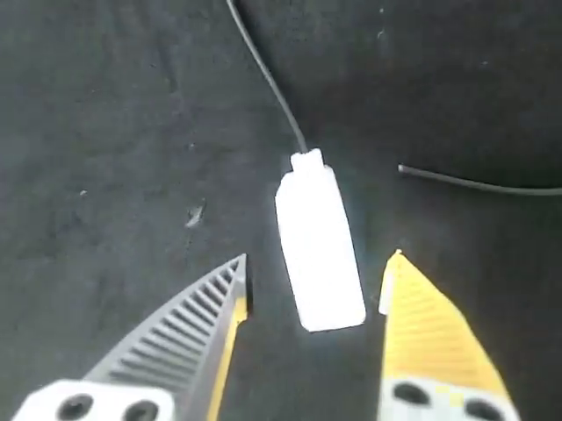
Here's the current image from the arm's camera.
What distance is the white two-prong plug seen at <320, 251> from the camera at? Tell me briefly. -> It's about 11.7 cm away.
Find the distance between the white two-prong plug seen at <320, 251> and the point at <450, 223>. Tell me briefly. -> I'd say 5.6 cm.
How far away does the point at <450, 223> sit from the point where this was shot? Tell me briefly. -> It's roughly 14.2 cm from the lens.
